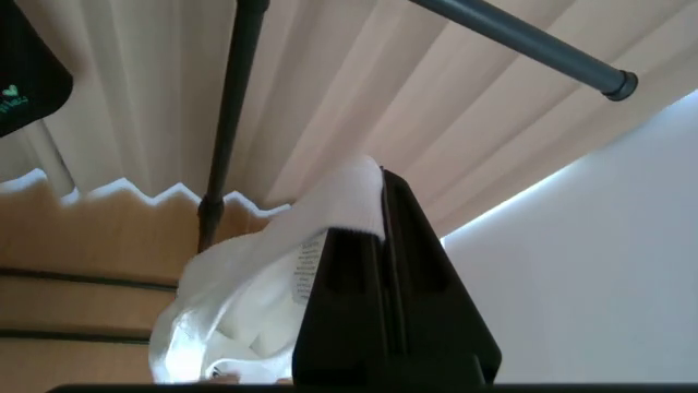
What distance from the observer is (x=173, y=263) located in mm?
1093

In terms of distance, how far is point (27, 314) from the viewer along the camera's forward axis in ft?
2.935

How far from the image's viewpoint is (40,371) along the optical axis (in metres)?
0.880

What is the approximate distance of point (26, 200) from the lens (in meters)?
0.996

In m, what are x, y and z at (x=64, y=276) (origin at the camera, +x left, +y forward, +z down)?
(0.781, 0.961, 0.227)

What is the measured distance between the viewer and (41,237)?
0.973m

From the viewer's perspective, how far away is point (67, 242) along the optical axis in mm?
994

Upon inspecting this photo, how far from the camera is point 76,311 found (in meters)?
0.938

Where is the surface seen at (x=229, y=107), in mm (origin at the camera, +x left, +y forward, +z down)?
(104, 313, -77)

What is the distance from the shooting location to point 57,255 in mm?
971

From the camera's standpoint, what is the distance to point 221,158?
1.242 ft
